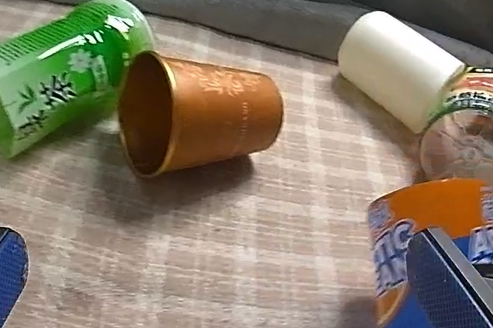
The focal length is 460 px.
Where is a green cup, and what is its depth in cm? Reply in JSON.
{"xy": [50, 74], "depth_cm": 23.2}
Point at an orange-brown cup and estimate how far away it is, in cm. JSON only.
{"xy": [198, 116], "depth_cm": 23.1}
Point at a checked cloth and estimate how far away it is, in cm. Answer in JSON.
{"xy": [153, 273], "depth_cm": 21.4}
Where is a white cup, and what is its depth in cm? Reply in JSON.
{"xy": [396, 65], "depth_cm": 34.3}
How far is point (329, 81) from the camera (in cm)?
39.3
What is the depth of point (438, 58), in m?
0.333
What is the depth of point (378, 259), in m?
0.188
